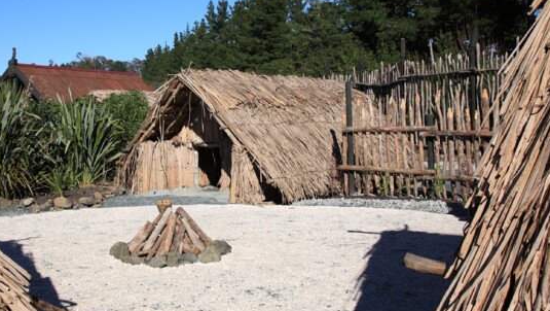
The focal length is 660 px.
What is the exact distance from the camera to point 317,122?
45.0 ft

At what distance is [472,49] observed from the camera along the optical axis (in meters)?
12.9

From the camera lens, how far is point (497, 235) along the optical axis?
3.01 metres

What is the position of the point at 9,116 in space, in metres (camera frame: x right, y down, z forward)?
(-4.86, -0.70, 11.72)

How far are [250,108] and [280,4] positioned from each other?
103ft

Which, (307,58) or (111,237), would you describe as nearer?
(111,237)

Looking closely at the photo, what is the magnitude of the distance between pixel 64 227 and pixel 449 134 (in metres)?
6.34

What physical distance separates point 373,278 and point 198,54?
48094mm

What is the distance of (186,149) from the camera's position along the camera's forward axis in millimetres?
14273

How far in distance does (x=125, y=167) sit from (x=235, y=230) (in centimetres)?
546

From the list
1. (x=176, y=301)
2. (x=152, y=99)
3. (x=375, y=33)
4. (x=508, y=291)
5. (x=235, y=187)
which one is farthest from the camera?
(x=375, y=33)

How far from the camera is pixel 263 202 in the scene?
11951mm

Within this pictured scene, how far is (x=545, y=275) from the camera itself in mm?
2620

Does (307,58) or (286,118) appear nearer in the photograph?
(286,118)

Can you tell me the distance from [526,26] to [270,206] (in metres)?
15.5

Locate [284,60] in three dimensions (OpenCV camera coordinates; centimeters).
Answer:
(54, -572, 3955)

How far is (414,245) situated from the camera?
328 inches

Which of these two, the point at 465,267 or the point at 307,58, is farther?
the point at 307,58

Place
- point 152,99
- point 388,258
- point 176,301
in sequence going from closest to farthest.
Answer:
point 176,301
point 388,258
point 152,99

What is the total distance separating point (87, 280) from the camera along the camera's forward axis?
6918 mm

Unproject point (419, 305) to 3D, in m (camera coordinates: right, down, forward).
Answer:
(1.28, 1.33, 6.12)

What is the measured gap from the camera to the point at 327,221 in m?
10.1

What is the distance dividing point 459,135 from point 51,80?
2243 cm
